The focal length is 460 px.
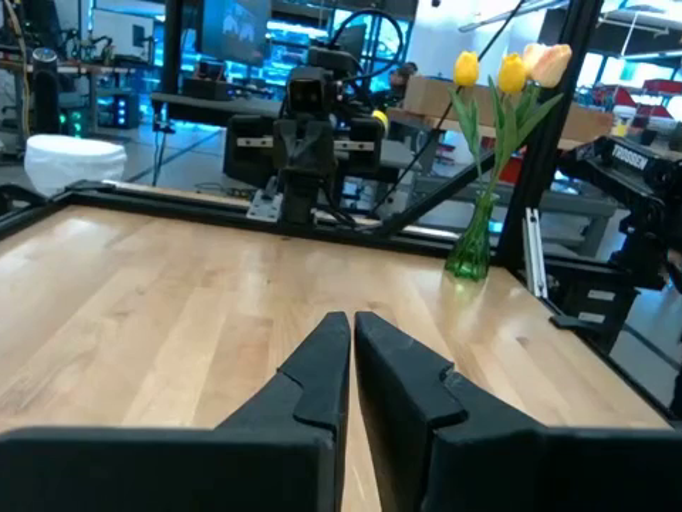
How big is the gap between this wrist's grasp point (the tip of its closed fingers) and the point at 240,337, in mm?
357

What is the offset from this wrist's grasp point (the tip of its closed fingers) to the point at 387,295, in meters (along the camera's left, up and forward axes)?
(-0.056, -0.031, 0.499)

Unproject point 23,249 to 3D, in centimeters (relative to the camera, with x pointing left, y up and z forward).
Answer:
(38.7, 0.8, 53.1)

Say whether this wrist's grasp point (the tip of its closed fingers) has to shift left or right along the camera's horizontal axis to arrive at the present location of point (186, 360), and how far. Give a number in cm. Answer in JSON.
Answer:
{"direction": "left", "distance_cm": 13.9}

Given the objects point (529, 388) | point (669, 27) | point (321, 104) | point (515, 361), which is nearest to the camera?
point (529, 388)

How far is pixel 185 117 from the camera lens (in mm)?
1325

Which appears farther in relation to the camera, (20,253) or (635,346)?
(635,346)

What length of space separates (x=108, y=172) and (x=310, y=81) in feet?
7.122

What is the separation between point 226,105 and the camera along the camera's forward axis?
51.39 inches

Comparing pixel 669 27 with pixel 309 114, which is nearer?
pixel 309 114

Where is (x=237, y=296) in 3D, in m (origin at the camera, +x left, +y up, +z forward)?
(0.120, -0.047, 0.527)

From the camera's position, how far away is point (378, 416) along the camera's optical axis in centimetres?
8.7

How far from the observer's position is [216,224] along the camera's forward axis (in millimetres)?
750

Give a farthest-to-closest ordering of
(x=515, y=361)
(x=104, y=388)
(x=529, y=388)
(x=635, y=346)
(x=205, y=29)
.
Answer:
(x=635, y=346), (x=205, y=29), (x=515, y=361), (x=529, y=388), (x=104, y=388)

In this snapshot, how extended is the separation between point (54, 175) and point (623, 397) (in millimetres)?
2529

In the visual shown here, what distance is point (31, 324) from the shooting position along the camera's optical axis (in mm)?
397

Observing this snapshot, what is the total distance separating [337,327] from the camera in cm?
9.7

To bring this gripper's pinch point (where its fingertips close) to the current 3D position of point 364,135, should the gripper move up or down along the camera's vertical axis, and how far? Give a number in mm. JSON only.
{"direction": "up", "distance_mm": 167}

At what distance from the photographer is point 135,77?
5.067 meters

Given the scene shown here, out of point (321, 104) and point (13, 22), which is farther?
point (13, 22)

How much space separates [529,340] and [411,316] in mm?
141

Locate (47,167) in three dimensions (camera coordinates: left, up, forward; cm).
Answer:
(147.9, 44.7, 220.9)

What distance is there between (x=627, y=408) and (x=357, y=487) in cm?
30.7

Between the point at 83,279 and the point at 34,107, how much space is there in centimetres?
316.8

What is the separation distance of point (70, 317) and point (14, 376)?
0.094m

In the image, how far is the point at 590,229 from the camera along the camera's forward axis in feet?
9.624

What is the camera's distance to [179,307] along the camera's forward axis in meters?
0.478
